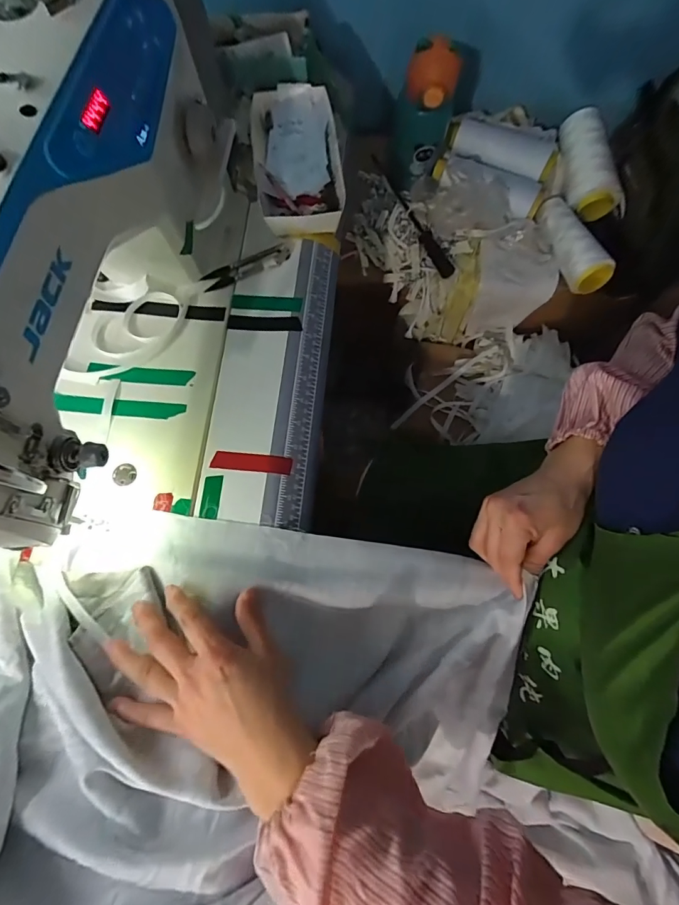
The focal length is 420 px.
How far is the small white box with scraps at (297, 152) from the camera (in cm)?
49.5
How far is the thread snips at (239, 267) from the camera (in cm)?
47.3
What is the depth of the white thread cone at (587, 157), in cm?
69.0
